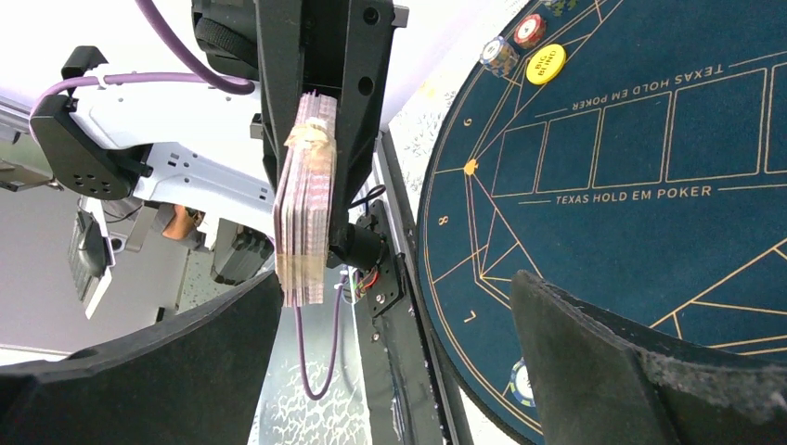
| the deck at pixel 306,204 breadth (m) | 0.021 |
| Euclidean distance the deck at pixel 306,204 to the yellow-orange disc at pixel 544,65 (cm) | 43.5 |
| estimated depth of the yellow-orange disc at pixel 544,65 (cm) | 48.0 |
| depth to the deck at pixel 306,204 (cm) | 14.8 |
